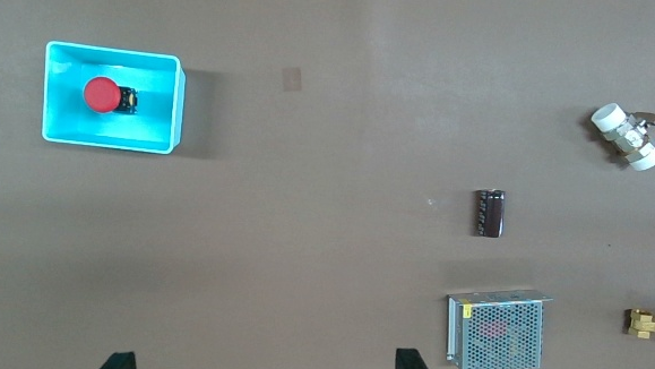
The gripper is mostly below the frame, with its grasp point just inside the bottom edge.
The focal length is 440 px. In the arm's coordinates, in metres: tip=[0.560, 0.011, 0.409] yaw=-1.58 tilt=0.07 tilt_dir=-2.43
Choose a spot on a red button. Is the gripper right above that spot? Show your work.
Red button: at (100, 95)
Spot straight below the gripper: (275, 199)
Error right in the image ≈ -0.186 m
Error up in the image ≈ 0.129 m
Image right, in the arm's axes = (cos(yaw), sin(yaw)) = (cos(-1.58), sin(-1.58)) = (-0.009, -1.000)
Image up, in the arm's axes = (-sin(yaw), cos(yaw)) = (1.000, -0.009)
Move = error right × image right + error up × image up = -0.186 × (-0.009, -1.000) + 0.129 × (1.000, -0.009) = (0.131, 0.185) m
Goal = tip + move = (0.560, 0.011) + (0.131, 0.185) = (0.691, 0.196) m
Distance to move = √(0.131² + 0.185²) = 0.227 m
Lined up (within 0.02 m)? 0.227 ≥ 0.02, so no
